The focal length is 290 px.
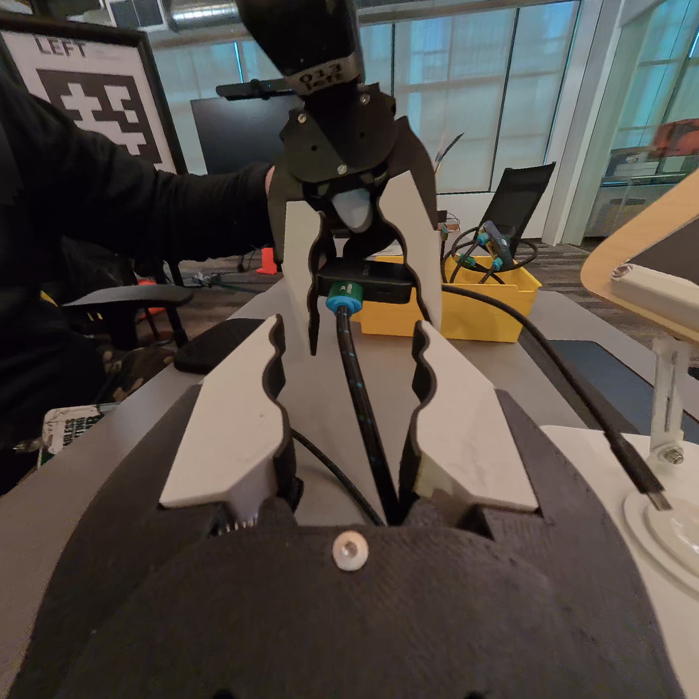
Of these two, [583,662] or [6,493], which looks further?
[6,493]

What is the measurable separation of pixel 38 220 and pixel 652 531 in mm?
642

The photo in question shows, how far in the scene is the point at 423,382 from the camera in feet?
0.338

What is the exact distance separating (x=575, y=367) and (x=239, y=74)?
5.671m

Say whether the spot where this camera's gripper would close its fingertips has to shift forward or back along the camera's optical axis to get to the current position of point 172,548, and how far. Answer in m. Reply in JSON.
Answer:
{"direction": "back", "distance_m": 0.099}

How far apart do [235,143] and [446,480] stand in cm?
427.5

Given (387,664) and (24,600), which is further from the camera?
(24,600)

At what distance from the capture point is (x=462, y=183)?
4639mm

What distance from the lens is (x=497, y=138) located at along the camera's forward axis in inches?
169.61

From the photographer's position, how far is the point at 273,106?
3.181m

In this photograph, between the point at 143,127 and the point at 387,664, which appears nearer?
the point at 387,664

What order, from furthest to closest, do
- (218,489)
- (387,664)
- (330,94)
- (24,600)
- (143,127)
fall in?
1. (143,127)
2. (24,600)
3. (330,94)
4. (218,489)
5. (387,664)

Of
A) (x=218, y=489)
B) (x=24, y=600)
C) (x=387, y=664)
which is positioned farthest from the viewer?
(x=24, y=600)

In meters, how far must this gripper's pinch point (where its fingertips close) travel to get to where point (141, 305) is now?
0.572

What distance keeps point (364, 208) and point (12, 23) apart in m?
0.779

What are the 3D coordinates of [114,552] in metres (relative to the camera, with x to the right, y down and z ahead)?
(-0.042, 0.036, 0.052)

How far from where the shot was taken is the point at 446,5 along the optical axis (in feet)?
11.648

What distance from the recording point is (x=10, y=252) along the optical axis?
28.1 centimetres

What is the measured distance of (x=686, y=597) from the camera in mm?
184

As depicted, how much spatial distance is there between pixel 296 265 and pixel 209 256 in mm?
268

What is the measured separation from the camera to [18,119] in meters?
0.282

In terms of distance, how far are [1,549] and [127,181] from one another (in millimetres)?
370

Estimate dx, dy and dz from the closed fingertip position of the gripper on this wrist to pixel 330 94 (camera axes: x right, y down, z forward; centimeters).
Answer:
(-1.3, -14.2, 2.8)

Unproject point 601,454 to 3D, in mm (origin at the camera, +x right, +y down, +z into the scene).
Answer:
(243, 101, 282)

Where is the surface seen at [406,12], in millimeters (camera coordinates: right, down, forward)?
(705, -4197, 3653)

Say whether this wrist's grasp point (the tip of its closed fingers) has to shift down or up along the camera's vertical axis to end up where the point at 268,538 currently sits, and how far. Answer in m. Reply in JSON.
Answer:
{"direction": "down", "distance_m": 0.048}

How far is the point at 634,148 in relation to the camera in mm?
3846
